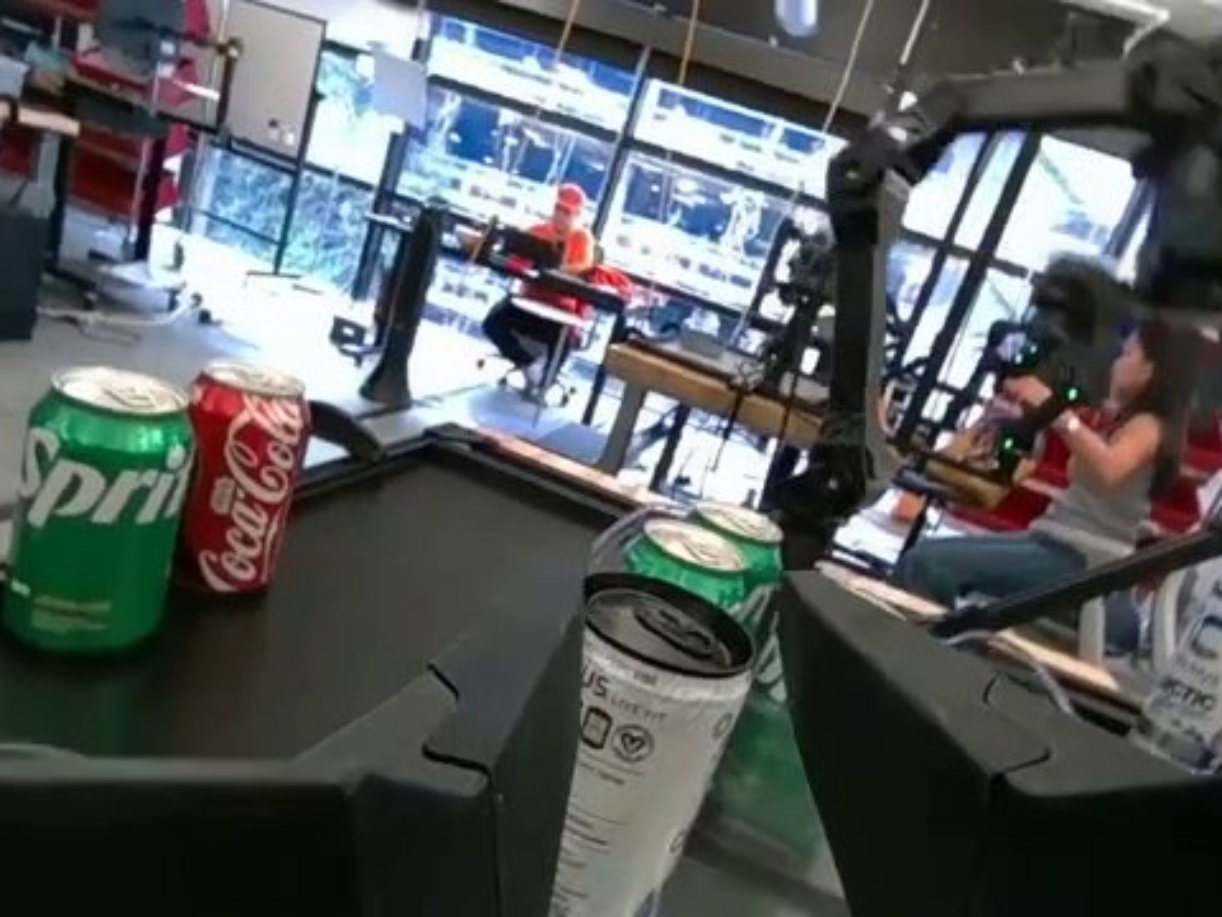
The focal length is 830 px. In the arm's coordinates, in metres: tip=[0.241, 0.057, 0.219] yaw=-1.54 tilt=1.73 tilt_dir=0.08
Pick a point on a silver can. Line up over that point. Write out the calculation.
Silver can: pixel (640, 727)
Spot straight below the gripper: below the image
Error right in the image ≈ 0.019 m
Error up in the image ≈ 0.099 m
Image right, in the arm's axes = (cos(yaw), sin(yaw)) = (cos(-1.54), sin(-1.54)) = (0.031, -1.000)
Image up, in the arm's axes = (-sin(yaw), cos(yaw)) = (1.000, 0.031)
Move = error right * image right + error up * image up = 0.019 * (0.031, -1.000) + 0.099 * (1.000, 0.031) = (0.100, -0.016) m
New position = tip + move = (0.241, 0.057) + (0.100, -0.016) = (0.341, 0.041) m
Distance to move = sqrt(0.100^2 + (-0.016)^2) = 0.101 m
Lined up already (within 0.02 m)? 0.101 >= 0.02, so no
